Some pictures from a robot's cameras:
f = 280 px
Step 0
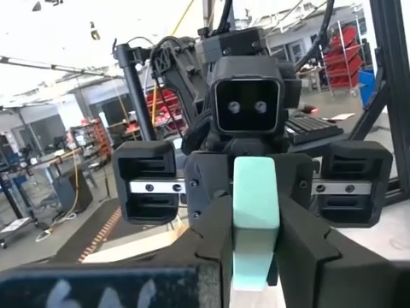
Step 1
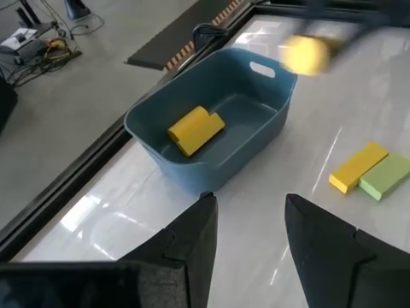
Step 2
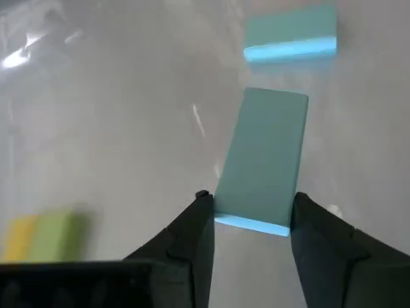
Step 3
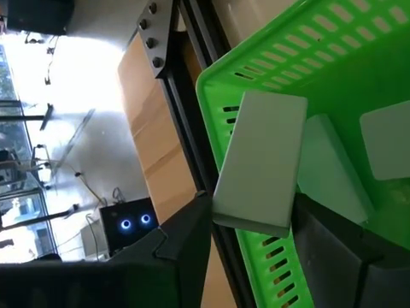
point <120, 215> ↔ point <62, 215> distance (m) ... 2.36
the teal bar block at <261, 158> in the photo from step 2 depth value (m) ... 0.11
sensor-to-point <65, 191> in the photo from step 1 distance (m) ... 0.40
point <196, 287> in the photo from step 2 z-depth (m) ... 0.07
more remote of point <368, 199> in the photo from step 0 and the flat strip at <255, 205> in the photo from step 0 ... point <368, 199> in the photo from step 0
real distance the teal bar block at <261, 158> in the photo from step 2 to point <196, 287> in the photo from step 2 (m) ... 0.06
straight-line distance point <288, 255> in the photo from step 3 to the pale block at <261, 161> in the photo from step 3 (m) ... 0.10
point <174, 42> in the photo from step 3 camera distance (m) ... 0.26
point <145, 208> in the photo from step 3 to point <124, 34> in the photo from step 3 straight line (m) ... 1.23
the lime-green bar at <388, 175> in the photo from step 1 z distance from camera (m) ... 0.30
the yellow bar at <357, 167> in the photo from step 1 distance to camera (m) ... 0.31
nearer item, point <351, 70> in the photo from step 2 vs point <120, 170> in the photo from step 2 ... point <351, 70> in the photo from step 2
